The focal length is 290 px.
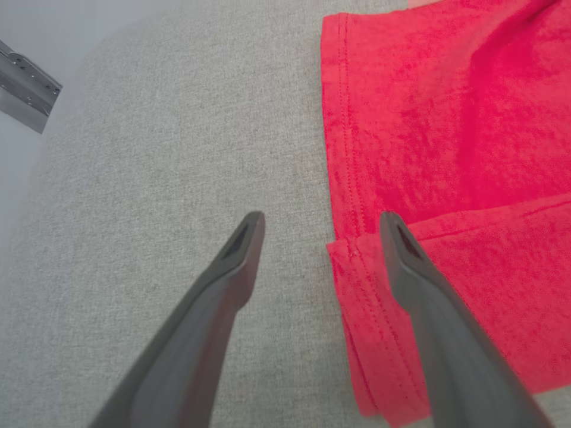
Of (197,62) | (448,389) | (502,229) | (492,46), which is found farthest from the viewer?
(197,62)

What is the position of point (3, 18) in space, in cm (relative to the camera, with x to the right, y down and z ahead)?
(-55.4, -38.4, 56.4)

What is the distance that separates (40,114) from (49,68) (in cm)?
12.7

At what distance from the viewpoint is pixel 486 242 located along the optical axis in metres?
0.125

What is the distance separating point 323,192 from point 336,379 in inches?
3.76

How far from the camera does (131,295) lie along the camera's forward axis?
0.183 metres

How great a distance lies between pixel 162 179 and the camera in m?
0.206

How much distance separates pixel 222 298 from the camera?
0.076m

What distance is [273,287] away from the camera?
0.519 feet

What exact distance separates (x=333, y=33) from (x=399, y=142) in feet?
0.330

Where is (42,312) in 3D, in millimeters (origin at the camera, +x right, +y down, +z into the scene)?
(-162, 66, 203)

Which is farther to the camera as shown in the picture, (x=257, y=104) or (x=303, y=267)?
(x=257, y=104)

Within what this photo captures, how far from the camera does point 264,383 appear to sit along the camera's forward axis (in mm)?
146

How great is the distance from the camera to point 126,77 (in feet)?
0.887

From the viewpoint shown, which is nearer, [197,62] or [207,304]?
[207,304]

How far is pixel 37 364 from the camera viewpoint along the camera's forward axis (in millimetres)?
191

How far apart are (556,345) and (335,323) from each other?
94mm

